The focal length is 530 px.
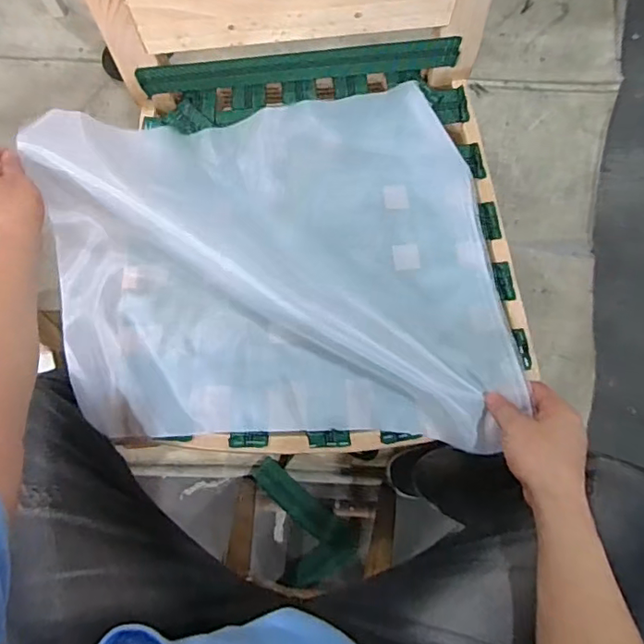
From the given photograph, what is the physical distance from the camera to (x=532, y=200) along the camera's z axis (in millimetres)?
1078

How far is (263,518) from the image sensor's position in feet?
3.408

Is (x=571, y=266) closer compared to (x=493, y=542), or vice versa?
(x=493, y=542)

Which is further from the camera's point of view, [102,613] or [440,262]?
[440,262]

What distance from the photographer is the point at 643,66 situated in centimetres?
112.2

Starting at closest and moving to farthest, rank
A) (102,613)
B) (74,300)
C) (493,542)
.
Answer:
(102,613) → (493,542) → (74,300)

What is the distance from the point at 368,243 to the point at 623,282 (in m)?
0.791

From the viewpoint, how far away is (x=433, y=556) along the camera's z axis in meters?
0.565

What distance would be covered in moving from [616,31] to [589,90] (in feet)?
0.443

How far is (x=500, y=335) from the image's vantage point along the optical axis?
0.626m

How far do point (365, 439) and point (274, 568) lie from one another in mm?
522

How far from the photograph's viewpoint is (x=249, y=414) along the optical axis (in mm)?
637

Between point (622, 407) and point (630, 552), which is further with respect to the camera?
point (622, 407)

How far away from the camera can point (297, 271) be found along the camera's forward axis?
650mm

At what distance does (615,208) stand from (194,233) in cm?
98.3

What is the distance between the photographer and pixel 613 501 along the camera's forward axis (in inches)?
21.10

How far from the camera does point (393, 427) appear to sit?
628mm

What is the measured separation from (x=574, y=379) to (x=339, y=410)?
59.4 centimetres

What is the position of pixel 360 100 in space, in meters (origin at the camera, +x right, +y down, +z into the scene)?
(0.048, -0.277, 0.649)

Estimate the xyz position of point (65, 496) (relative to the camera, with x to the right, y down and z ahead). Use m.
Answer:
(-0.251, 0.168, 0.523)

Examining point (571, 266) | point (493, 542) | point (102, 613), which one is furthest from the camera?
point (571, 266)

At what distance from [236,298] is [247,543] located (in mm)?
353

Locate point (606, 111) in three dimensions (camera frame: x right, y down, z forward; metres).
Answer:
(0.565, -0.423, 1.068)
